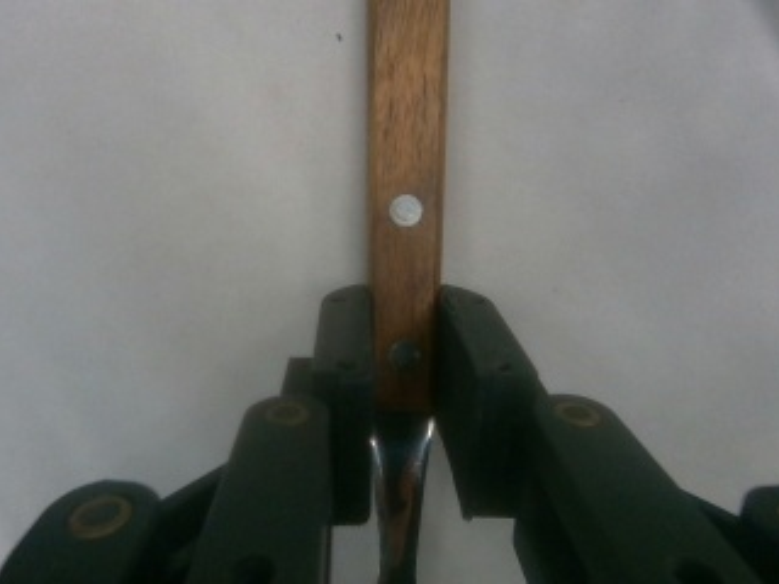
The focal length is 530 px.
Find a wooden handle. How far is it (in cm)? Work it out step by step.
Location: (407, 351)
Edges: (372, 204), (442, 206)
Apparent size = √((442 − 372)² + (206 − 204)²) = 70 px
Real size ≈ 1.1 cm
Depth = focal length × real size / apparent size = 530 × 1.1 / 70 = 8.3 cm
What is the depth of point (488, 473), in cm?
7.1
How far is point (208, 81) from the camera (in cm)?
11.0
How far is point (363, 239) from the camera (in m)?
0.111
